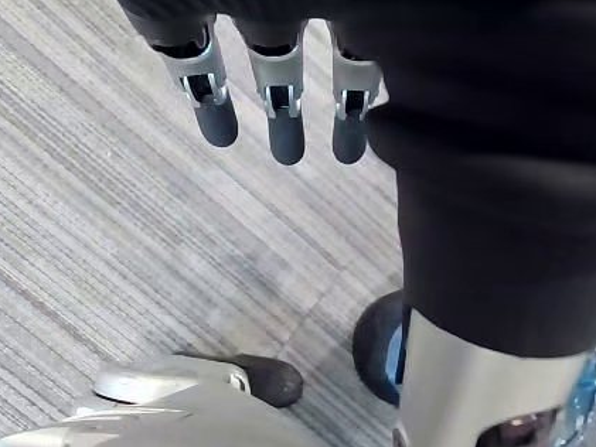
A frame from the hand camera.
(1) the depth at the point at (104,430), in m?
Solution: 0.222 metres
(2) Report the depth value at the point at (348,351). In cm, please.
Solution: 58.2 centimetres
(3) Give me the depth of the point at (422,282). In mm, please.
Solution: 72 millimetres
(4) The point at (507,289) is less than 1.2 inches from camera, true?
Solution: No
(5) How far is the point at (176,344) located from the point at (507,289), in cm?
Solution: 53.5 centimetres
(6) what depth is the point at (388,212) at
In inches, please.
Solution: 24.7 inches
